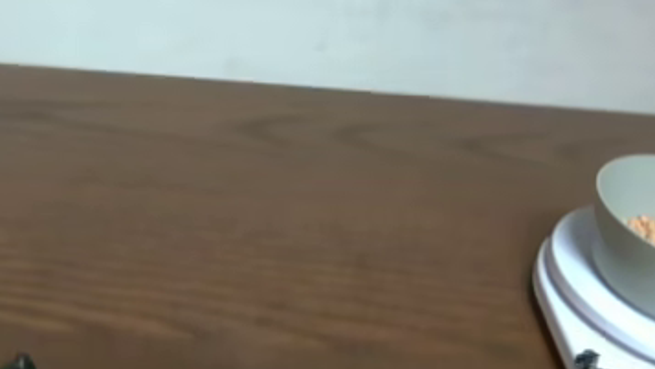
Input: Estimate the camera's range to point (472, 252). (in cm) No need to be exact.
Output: Approximately 40 cm.
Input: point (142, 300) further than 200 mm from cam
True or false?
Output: True.
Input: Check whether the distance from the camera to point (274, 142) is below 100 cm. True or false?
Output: True.
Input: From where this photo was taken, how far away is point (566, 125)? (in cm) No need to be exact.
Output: Approximately 59 cm.
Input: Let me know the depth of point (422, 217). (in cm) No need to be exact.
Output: Approximately 43 cm.
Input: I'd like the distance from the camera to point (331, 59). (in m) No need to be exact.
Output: Approximately 0.60 m.
